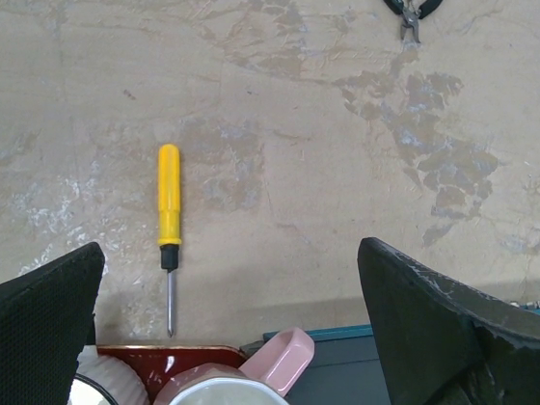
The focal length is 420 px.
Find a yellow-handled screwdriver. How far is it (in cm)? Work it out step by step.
Pixel: (168, 154)
Edge pixels: (168, 144), (171, 336)
Apparent size = √((171 − 168)² + (336 − 144)²) = 192 px
True size ≈ 14.8 cm
Depth = focal length × true size ÷ apparent size = 420 × 14.8 ÷ 192 = 32.4 cm
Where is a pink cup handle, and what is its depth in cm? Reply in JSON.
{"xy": [275, 365], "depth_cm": 22.4}
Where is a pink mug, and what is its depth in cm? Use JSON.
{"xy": [210, 383], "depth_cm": 20.2}
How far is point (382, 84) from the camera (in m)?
0.394
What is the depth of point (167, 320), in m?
0.311
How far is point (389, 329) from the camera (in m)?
0.115
